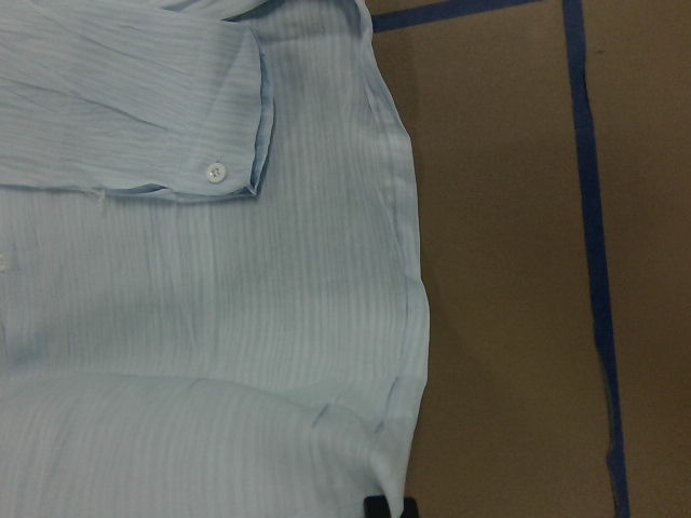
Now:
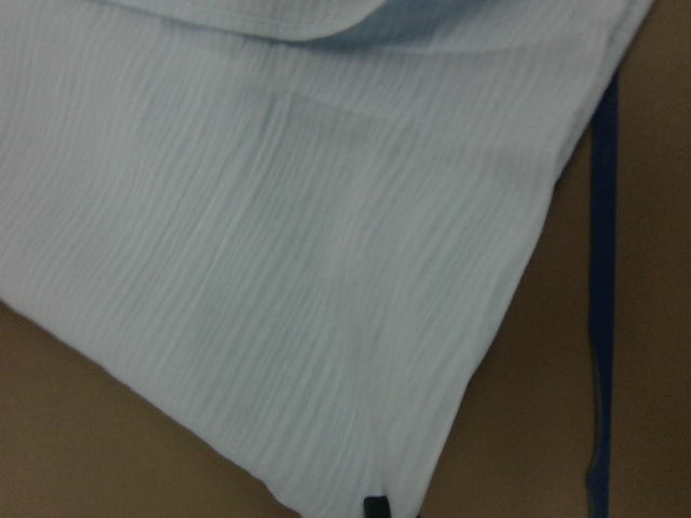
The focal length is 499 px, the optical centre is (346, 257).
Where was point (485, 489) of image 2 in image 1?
[523, 462]
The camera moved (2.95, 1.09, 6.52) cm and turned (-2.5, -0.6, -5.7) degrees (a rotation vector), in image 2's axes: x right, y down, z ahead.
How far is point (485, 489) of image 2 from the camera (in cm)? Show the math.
In image 1: (523, 462)
Lens distortion: small
With the camera's turn undone = (523, 462) rotated by (2.5, 0.6, 5.7) degrees = (506, 454)
Disparity in y = 454 - 489 = -35 px
Pixels from centre = 454 - 257 = 197 px
Depth = (focal length · move down - pixels from centre · move ahead) / disparity = (499 · 1.09 - 197 · 6.52) / (-35) = (543.91 - 1284.44) / (-35) = -740.53 / (-35) = 21.2 cm
